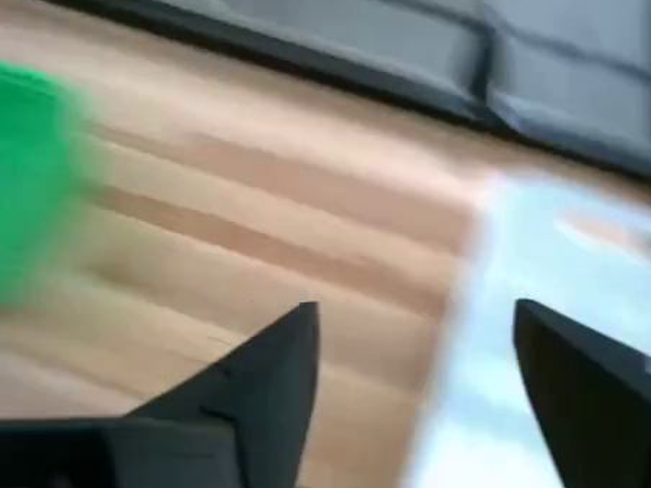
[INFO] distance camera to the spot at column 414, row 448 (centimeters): 23.7
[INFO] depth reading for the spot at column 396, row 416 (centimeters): 24.5
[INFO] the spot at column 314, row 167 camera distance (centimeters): 32.4
